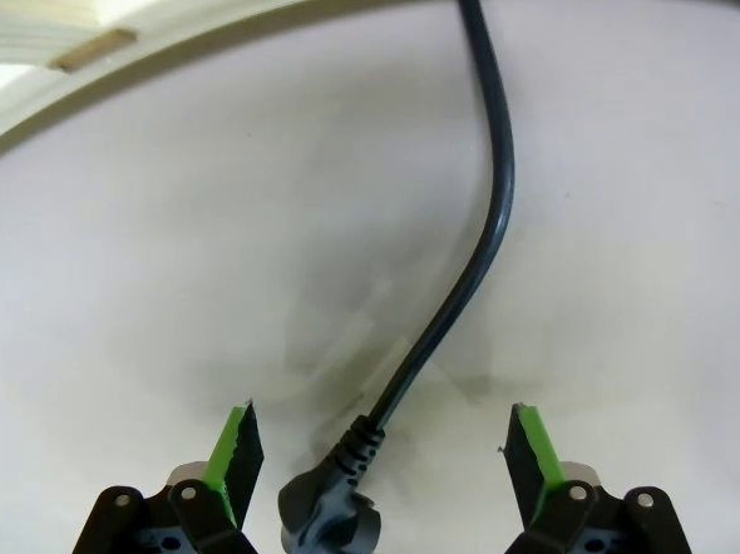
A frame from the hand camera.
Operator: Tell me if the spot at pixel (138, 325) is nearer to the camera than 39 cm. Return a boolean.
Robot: true
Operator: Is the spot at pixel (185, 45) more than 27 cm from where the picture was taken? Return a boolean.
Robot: false
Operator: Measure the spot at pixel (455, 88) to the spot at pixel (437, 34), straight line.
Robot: about 1.8 cm
